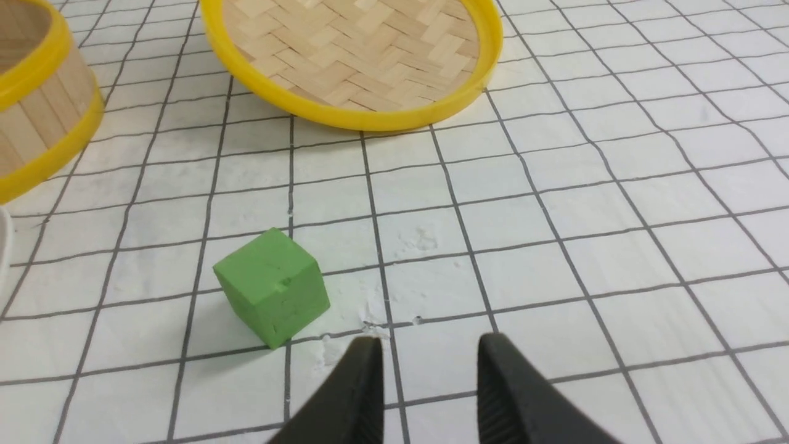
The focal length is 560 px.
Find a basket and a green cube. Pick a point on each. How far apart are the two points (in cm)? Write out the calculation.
Basket: pixel (371, 65), depth: about 41.5 cm
Green cube: pixel (269, 276), depth: about 24.6 cm
Gap across the image: about 14.7 cm
Depth gap = 41.5 - 24.6 = 16.9 cm
Total distance = sqrt(gap across the image^2 + depth gap^2) = sqrt(14.7^2 + 16.9^2) = 22.4 cm
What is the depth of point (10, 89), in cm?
33.1
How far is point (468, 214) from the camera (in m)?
0.316
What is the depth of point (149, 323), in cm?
27.5
